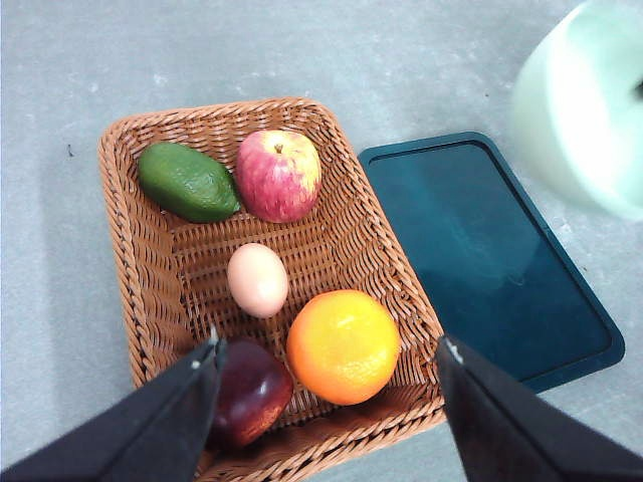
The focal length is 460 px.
the apple at pixel 277,175 physical width = 67 millimeters
the avocado physical width = 53 millimeters
the egg physical width = 44 millimeters
the orange physical width = 74 millimeters
camera range to the egg = 330 millimeters
